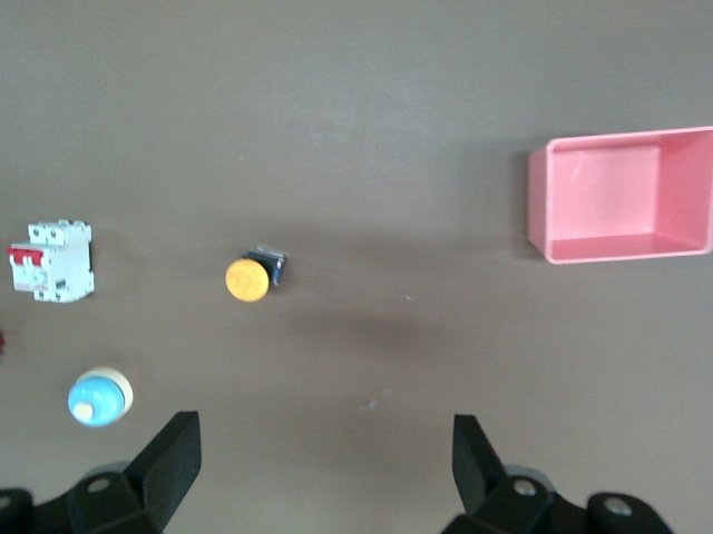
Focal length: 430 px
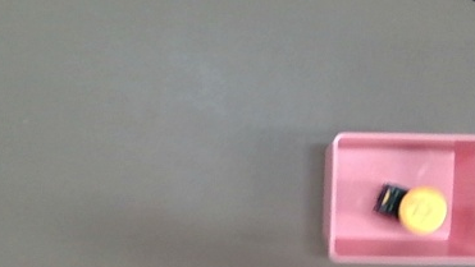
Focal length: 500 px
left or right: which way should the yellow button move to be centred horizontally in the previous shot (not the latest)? right
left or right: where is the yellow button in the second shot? right
